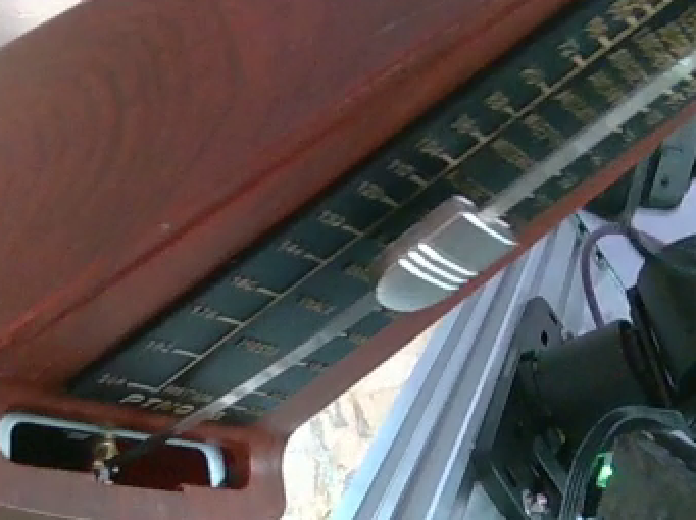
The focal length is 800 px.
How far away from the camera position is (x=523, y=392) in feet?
1.479

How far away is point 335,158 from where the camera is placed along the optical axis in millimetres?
101

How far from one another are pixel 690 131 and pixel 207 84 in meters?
0.182

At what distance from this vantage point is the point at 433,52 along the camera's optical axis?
0.305 feet

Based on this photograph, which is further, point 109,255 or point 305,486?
point 305,486

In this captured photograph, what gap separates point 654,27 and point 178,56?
6.2cm

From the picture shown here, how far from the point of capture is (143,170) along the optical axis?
107 millimetres

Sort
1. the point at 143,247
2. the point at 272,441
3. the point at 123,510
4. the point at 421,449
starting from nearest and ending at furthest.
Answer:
the point at 143,247 < the point at 123,510 < the point at 272,441 < the point at 421,449

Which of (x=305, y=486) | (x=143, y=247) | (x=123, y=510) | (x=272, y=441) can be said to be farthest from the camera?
(x=305, y=486)

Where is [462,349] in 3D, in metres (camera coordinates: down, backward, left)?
(0.047, -0.441, -0.059)

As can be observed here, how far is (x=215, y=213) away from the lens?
102 mm

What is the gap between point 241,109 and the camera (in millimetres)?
102

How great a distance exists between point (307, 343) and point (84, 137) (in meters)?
0.049

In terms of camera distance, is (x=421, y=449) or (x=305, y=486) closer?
(x=305, y=486)

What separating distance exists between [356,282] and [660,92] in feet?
0.162

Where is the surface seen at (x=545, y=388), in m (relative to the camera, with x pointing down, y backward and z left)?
(0.069, -0.452, -0.105)

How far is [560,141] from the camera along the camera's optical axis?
0.363ft

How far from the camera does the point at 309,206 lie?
106 mm

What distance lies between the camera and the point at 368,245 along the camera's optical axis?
11.6 centimetres

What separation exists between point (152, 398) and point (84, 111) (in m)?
0.049

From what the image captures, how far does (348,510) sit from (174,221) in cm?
21.9

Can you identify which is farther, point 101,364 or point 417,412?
point 417,412

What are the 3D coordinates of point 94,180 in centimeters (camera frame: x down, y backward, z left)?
(-1.1, -11.2, 3.7)
